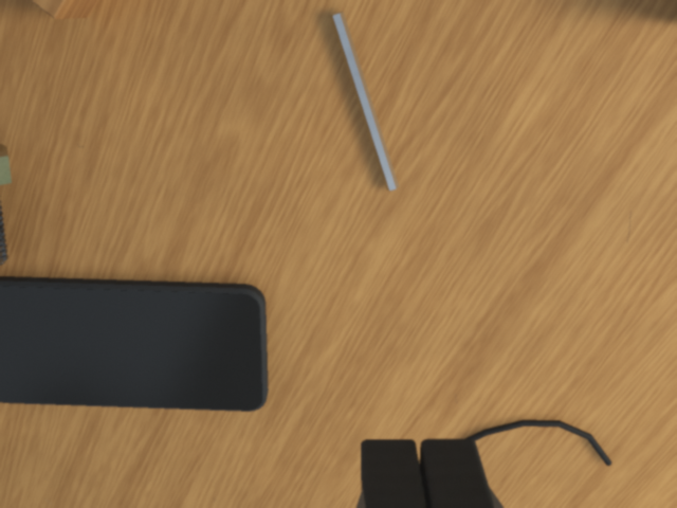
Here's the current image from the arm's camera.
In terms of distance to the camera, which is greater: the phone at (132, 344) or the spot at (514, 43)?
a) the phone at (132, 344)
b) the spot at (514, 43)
a
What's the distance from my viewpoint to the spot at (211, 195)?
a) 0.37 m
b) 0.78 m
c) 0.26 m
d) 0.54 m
c
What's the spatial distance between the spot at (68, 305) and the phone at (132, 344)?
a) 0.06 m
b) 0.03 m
b
